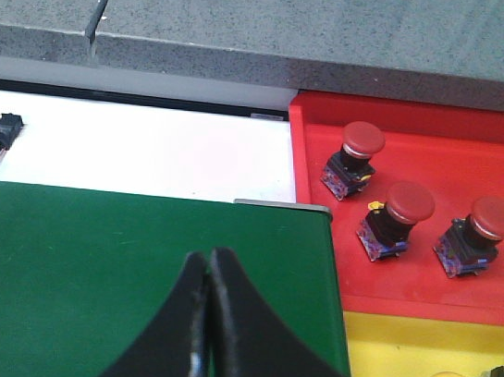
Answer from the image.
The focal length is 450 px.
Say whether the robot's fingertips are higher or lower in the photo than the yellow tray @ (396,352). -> In the photo, the robot's fingertips appear higher than the yellow tray @ (396,352).
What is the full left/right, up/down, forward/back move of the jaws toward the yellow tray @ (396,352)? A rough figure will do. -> I'd say 15 cm right, 19 cm down and 18 cm forward.
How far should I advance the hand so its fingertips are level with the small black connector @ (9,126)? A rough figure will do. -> Close to 36 cm.
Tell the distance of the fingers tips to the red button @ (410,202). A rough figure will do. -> It's 29 cm.
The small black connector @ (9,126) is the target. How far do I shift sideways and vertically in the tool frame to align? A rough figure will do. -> Aligning the claw with the small black connector @ (9,126) in the tool frame takes 20 cm left and 6 cm down.
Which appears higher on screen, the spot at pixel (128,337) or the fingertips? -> In the frame, the fingertips appear higher than the spot at pixel (128,337).
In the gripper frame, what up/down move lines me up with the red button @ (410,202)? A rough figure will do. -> The TCP, moving up or down in gripper coordinates to center on the red button @ (410,202), needs to go 9 cm down.
